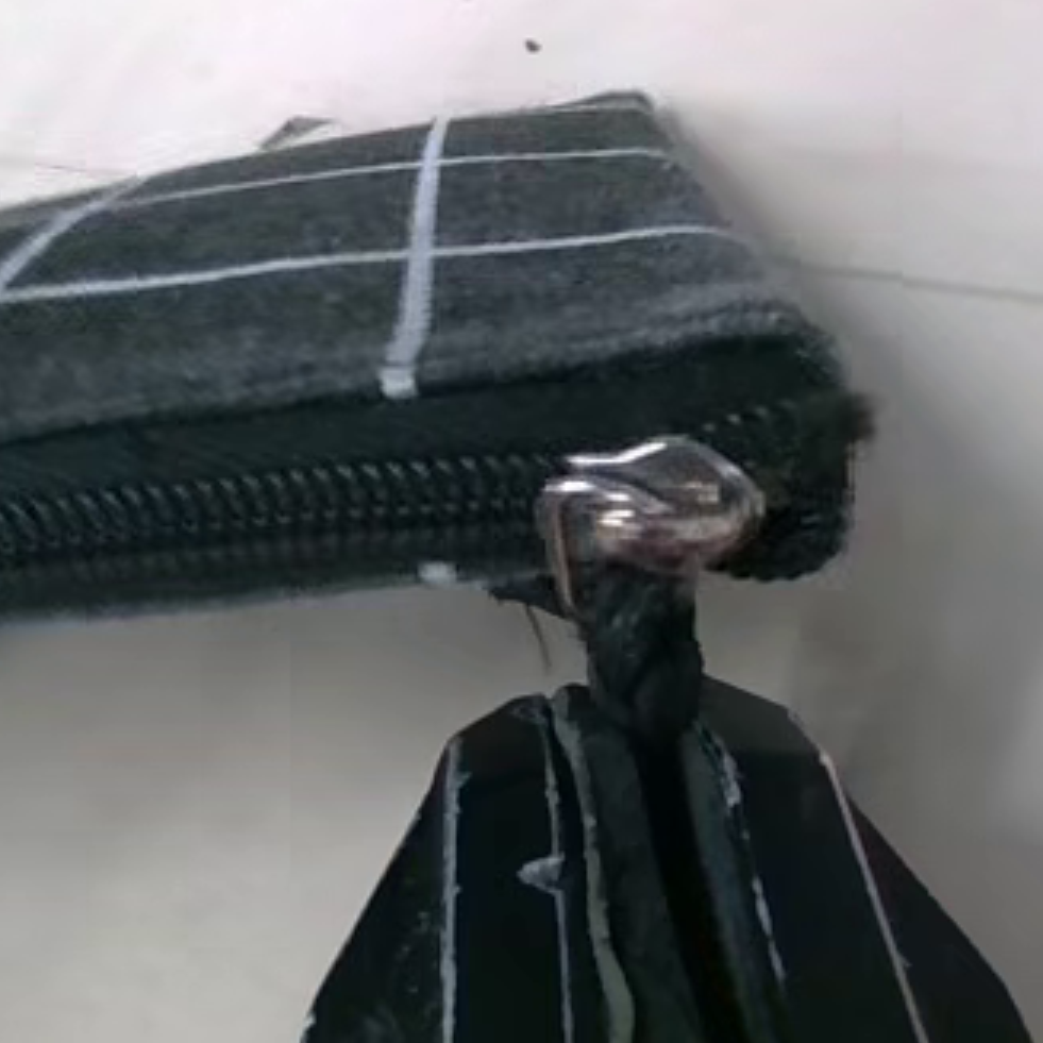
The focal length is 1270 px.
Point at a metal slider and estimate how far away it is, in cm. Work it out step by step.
Position in the image: (668, 508)
Endpoints: (546, 540), (755, 482)
Apparent span = √((755 − 546)² + (540 − 482)²) = 217 px
Physical span ≈ 1.4 cm
Depth = focal length × physical span / apparent span = 1270 × 1.4 / 217 = 8.2 cm
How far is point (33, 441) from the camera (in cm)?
9.3
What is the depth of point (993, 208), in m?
0.161
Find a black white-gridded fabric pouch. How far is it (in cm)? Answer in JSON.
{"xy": [314, 365], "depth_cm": 9.2}
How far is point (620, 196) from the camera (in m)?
0.133
